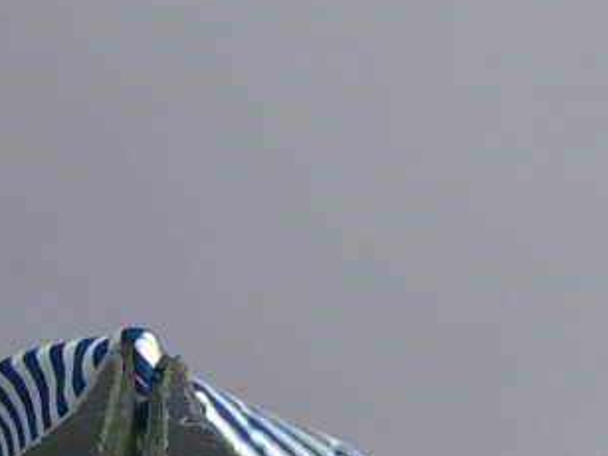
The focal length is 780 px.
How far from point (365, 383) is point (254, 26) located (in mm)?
349

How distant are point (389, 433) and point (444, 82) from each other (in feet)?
1.180

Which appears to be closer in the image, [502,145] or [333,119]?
[333,119]

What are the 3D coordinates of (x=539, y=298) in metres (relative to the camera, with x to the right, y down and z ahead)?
(0.195, 0.060, 0.685)

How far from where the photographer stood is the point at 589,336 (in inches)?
29.14

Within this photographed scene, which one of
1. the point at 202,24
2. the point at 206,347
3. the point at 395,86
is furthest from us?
the point at 206,347

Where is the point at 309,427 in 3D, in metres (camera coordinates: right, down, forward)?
(0.005, 0.179, 0.697)

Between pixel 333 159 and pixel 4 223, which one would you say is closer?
pixel 4 223

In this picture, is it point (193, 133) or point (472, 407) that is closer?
point (193, 133)

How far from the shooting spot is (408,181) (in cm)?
56.2

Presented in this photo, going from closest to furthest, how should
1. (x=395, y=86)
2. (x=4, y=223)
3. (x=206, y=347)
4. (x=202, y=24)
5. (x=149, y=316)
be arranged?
(x=202, y=24) → (x=4, y=223) → (x=395, y=86) → (x=149, y=316) → (x=206, y=347)

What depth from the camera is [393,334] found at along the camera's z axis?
656mm

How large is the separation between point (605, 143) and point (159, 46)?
0.337 metres

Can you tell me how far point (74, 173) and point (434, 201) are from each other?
26.0cm

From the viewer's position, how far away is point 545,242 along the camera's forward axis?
25.41 inches

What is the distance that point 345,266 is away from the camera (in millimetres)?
592

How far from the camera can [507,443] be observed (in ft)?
2.658

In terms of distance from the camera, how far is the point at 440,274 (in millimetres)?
630

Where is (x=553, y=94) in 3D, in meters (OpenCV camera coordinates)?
(0.164, -0.088, 0.557)

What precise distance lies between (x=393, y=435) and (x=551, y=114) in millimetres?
336

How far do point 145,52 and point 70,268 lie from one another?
6.31 inches

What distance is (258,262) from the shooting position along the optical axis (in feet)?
1.846

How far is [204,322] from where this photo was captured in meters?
0.580
